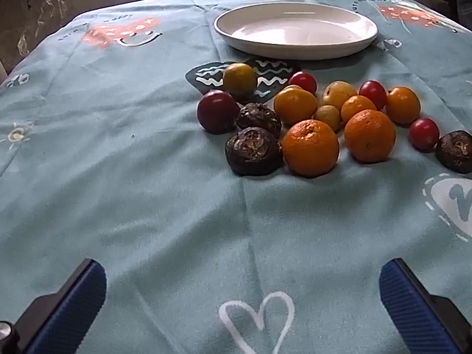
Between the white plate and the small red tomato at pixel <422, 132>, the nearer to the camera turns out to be the small red tomato.
